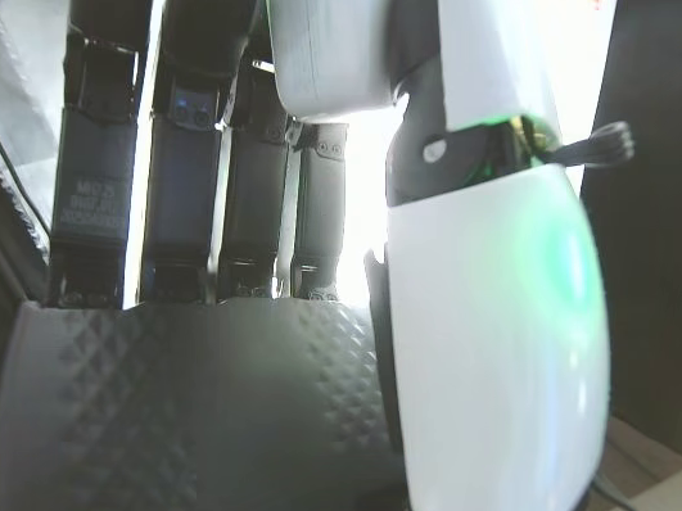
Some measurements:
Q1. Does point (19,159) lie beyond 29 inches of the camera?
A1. No

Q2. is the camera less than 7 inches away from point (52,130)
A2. No

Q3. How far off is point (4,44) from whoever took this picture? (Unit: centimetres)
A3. 34.8

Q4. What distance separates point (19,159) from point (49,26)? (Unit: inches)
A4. 5.0

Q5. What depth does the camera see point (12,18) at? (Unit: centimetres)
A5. 33.5

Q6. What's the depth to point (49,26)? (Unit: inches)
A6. 13.7

